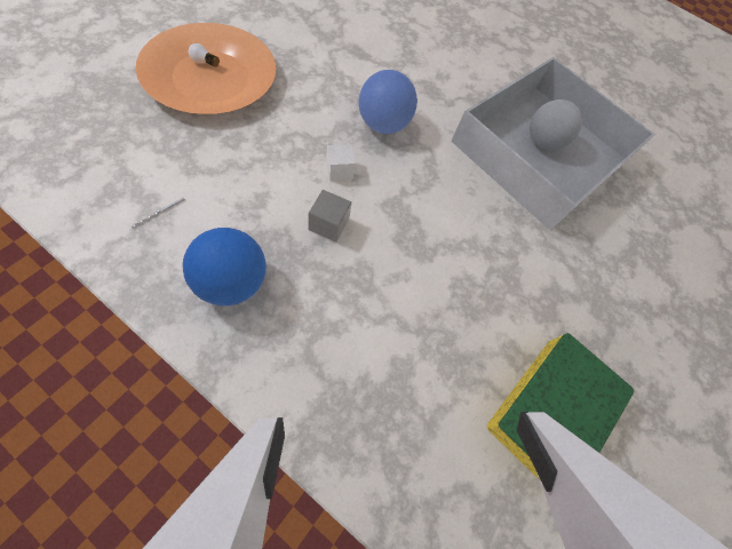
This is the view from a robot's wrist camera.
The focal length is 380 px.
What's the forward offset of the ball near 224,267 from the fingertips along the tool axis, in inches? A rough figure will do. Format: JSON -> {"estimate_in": 7}
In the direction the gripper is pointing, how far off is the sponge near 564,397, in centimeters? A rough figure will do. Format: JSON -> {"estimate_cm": 16}
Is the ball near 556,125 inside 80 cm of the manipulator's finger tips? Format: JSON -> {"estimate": true}
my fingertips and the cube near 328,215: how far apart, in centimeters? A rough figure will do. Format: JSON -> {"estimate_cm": 27}
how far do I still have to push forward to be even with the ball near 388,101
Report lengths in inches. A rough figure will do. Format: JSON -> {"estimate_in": 14}
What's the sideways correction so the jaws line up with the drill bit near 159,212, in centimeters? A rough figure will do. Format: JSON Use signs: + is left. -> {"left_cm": 21}
